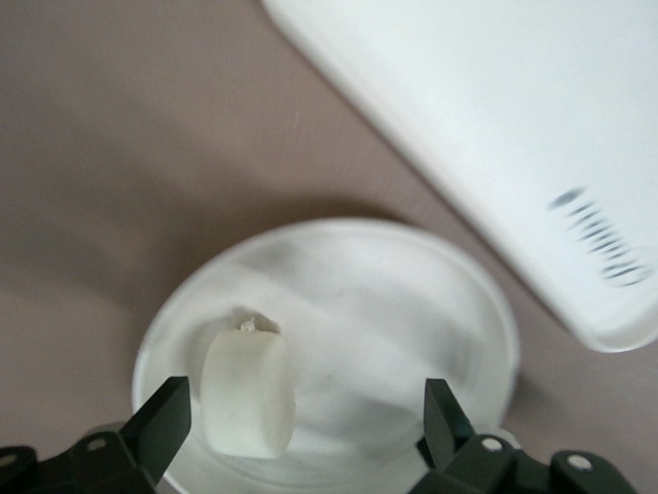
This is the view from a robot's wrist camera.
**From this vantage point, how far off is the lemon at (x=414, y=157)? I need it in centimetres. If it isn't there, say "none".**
none

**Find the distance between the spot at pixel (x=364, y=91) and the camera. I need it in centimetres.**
17.0 cm

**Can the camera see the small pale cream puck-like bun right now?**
yes

